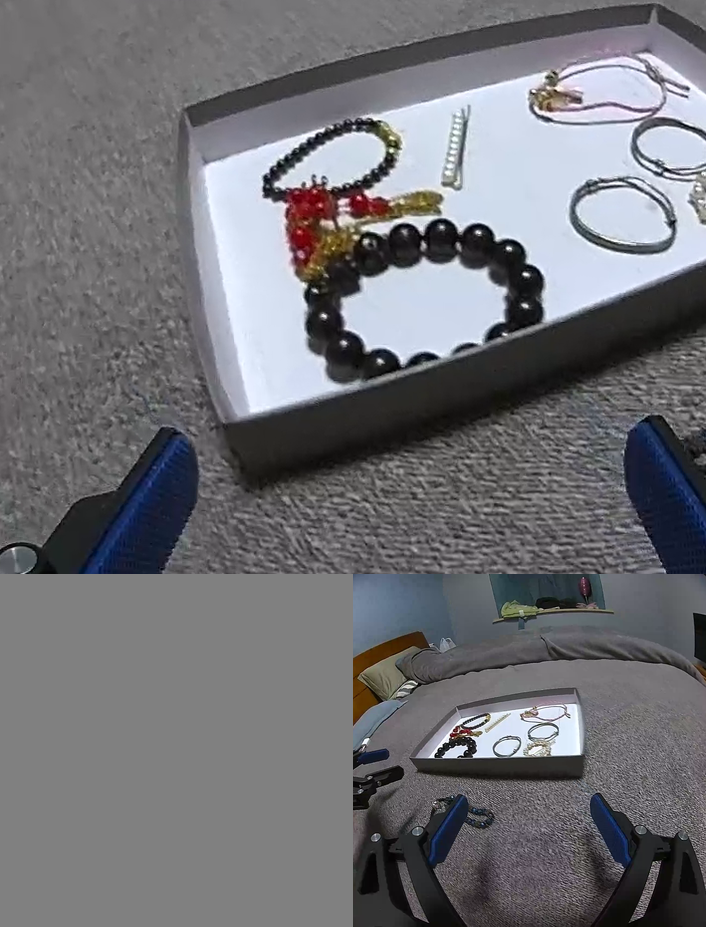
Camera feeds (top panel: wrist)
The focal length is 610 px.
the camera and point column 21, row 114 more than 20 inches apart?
No.
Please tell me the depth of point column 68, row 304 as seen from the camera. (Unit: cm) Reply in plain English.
Looking through the camera, point column 68, row 304 is about 25.3 centimetres away.
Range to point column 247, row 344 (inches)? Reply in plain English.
Along the camera's viewing axis, point column 247, row 344 is 8.9 inches out.
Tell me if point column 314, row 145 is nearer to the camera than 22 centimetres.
No.
